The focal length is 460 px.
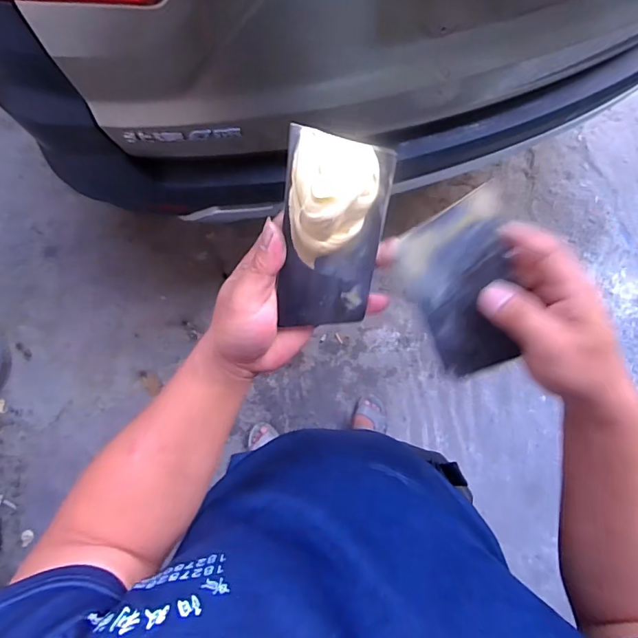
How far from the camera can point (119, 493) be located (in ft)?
1.136

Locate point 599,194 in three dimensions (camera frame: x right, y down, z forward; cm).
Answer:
(96.6, -42.9, 156.6)

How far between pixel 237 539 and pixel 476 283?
0.239m

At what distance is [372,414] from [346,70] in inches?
37.56

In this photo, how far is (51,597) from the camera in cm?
27.1

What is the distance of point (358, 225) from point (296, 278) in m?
0.057

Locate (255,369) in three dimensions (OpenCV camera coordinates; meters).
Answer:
(-0.049, 0.039, 0.349)

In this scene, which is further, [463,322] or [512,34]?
[512,34]

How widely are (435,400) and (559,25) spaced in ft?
3.424

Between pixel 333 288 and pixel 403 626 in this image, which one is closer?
pixel 403 626

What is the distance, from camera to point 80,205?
1543 mm

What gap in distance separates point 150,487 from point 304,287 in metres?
0.196

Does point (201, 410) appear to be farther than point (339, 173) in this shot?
Yes

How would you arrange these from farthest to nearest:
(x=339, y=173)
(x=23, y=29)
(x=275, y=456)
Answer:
(x=23, y=29) > (x=275, y=456) > (x=339, y=173)

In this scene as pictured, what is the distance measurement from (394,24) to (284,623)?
2.465 feet

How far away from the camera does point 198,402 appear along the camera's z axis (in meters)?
0.343

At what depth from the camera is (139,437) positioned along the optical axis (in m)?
0.353

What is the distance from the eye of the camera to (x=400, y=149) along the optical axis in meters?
0.884

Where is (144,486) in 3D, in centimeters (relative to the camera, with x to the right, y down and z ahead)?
(-13.5, 12.9, 35.1)

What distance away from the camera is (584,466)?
0.345 metres

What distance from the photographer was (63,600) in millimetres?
269

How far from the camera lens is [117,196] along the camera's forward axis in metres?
1.021

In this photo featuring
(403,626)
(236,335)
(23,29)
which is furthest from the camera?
(23,29)
